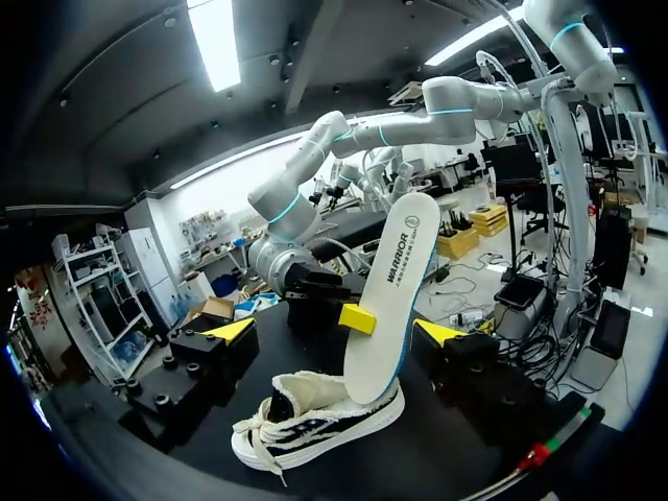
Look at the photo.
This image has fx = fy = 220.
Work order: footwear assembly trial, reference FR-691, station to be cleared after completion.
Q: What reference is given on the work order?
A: The work order's reference is FR-691.
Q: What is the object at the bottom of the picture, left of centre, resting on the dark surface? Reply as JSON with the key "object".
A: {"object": "shoe"}
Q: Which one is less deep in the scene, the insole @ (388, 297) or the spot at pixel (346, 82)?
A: the insole @ (388, 297)
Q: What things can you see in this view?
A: I can see a shoe, an insole, robot arms, yellow gripper tips, shelves, monitors, cables and ceiling lights.
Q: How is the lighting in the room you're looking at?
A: Bright, from ceiling lights
